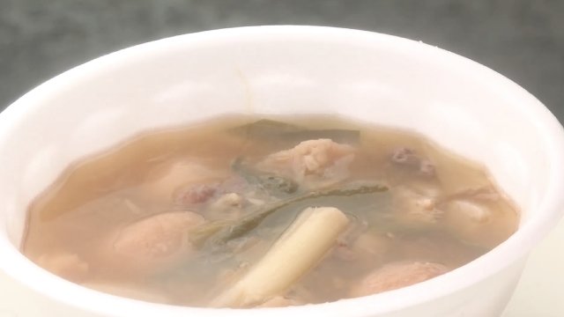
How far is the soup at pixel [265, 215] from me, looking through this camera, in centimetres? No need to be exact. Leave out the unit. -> 25
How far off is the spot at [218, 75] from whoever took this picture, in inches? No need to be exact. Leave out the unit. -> 12
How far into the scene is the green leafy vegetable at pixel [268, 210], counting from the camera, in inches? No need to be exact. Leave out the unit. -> 10
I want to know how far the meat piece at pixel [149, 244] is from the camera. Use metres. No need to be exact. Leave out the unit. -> 0.24
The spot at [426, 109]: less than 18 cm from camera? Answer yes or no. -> no
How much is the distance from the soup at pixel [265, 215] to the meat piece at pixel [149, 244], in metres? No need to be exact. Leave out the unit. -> 0.03
